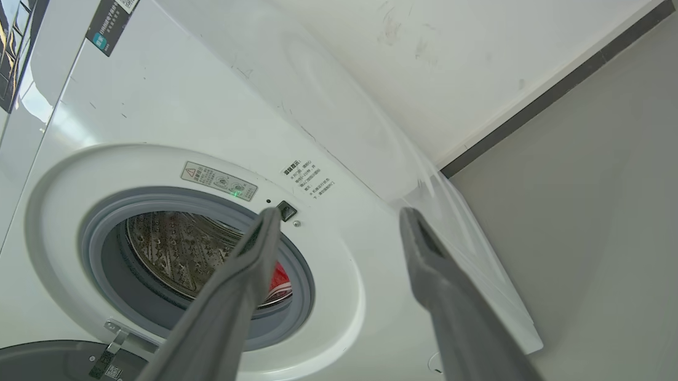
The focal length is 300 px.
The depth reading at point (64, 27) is 9.9in.
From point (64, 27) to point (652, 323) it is 30.4in.
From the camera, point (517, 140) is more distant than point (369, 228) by 20.5in.
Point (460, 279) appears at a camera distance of 3.2in.
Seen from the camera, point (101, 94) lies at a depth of 10.9in.
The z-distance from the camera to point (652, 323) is 16.1in.
